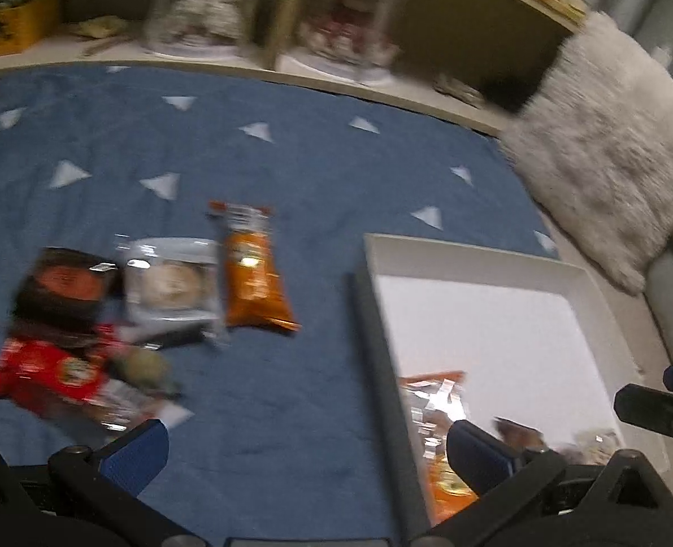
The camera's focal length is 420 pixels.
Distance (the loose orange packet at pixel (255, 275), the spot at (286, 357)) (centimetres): 7.1
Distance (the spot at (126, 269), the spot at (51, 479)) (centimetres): 24.6
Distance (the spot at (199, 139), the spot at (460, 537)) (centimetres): 46.5
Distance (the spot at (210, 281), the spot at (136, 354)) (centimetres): 8.5
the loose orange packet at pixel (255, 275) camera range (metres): 0.340
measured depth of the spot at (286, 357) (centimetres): 33.3
